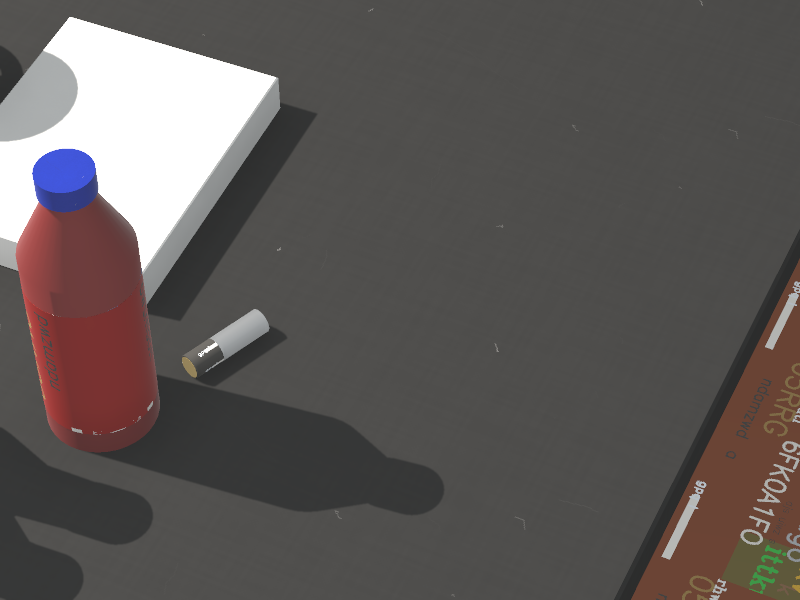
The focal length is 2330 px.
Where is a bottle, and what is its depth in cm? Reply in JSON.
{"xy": [86, 309], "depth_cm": 113.4}
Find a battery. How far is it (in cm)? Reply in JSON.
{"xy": [225, 343], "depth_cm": 124.9}
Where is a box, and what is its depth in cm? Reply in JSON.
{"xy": [133, 132], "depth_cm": 134.0}
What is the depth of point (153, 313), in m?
1.281
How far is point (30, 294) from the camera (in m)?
1.140
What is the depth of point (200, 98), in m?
1.358
